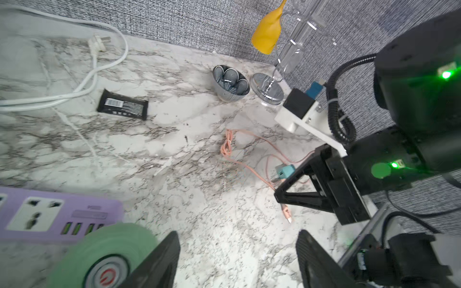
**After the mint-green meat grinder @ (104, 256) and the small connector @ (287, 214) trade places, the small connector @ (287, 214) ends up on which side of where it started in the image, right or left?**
left

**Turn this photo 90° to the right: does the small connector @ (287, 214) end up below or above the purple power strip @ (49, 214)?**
below

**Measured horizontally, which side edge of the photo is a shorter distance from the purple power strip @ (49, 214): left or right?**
left

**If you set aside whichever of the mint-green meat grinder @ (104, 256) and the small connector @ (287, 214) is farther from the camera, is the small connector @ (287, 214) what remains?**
no

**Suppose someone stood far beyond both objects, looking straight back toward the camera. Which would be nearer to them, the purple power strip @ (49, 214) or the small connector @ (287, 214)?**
the small connector

